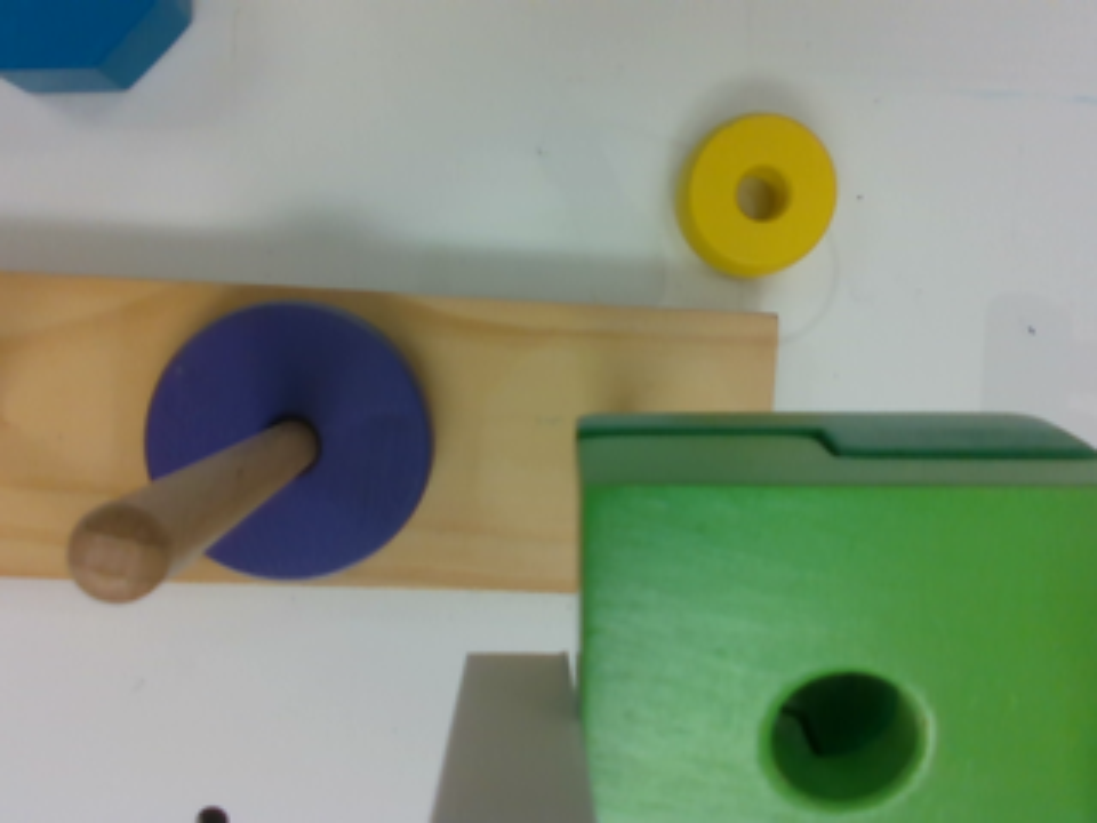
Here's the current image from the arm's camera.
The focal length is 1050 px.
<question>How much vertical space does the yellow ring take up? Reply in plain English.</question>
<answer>It's 1.8 cm tall.</answer>
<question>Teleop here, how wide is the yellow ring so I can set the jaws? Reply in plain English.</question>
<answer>I'd put it at 4.6 cm.</answer>
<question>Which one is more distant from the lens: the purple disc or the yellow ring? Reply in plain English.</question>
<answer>The yellow ring sits farther back.</answer>
